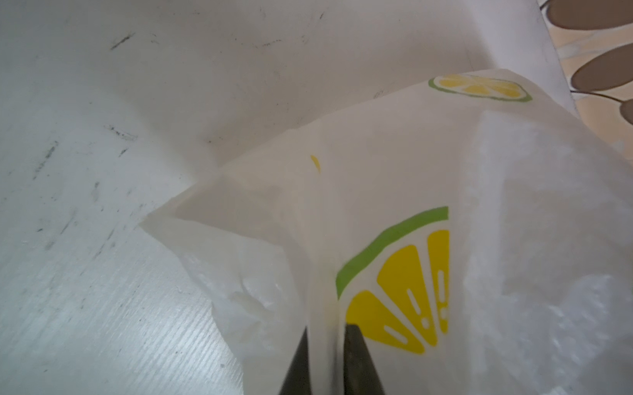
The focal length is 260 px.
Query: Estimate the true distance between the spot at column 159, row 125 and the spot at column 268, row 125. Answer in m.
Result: 0.065
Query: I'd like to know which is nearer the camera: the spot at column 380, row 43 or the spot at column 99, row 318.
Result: spot at column 99, row 318
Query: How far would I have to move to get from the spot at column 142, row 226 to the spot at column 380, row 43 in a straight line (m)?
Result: 0.217
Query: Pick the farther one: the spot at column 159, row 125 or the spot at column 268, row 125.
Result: spot at column 268, row 125
